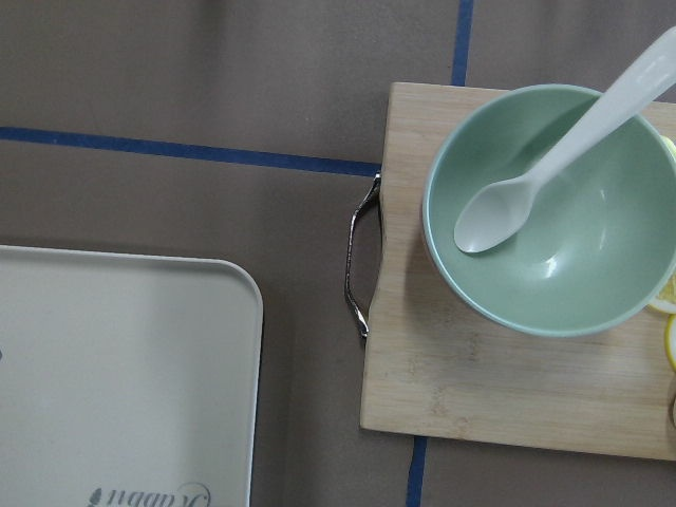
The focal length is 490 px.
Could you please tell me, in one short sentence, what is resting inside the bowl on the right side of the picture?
It is a white spoon.

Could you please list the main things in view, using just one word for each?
Bowl, spoon, board, tray, lemon

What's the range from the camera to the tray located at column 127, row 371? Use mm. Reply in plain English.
About 349 mm.

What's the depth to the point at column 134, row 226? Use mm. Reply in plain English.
Close to 354 mm.

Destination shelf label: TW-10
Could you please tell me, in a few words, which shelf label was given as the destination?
Shelf label TW-10

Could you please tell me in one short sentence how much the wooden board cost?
I can't tell the board's price from the photo.

